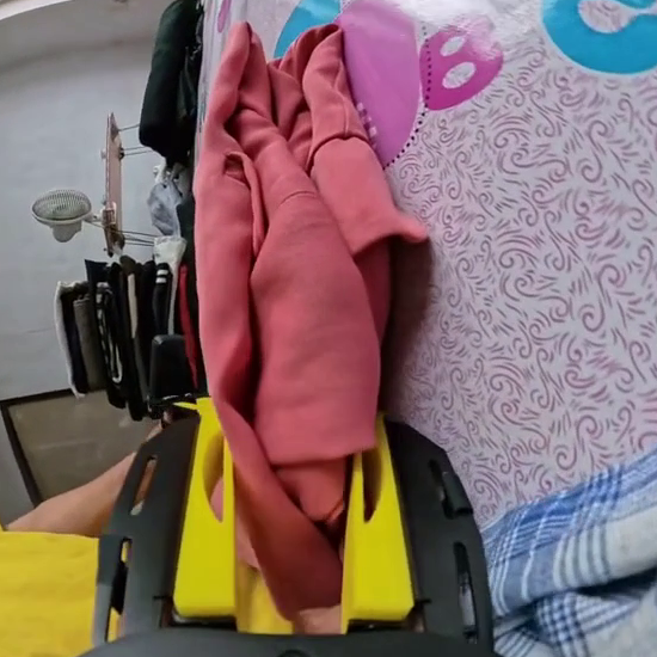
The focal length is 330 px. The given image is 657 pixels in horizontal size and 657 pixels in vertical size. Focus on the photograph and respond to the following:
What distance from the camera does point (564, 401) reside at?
0.072 meters

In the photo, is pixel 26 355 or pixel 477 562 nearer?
pixel 477 562

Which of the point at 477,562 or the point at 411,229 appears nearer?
the point at 477,562

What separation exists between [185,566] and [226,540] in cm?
1.1

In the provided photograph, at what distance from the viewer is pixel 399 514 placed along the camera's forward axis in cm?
7.1

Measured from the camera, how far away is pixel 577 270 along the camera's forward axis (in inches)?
2.76

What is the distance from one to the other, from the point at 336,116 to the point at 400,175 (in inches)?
1.31

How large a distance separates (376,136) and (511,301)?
0.094 m

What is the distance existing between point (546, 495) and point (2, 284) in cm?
227.9

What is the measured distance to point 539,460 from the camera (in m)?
0.077

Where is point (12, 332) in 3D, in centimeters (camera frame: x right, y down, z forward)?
(-180.1, -9.5, 140.7)

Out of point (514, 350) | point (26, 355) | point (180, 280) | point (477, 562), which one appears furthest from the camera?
point (26, 355)

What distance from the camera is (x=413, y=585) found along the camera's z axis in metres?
0.055

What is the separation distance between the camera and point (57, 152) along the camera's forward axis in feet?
4.513

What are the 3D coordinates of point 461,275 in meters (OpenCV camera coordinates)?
(0.042, -0.018, 0.104)

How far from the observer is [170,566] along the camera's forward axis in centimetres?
5.2

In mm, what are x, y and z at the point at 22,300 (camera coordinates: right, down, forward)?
(-1705, -272, 1419)

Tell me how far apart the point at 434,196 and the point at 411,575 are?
113mm

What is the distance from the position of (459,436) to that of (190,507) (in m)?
0.086

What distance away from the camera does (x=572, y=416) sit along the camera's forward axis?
7.0 centimetres

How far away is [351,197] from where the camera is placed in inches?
4.28

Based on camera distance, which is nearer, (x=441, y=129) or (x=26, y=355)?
(x=441, y=129)

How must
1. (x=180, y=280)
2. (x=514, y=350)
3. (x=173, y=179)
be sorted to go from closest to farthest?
(x=514, y=350) → (x=180, y=280) → (x=173, y=179)
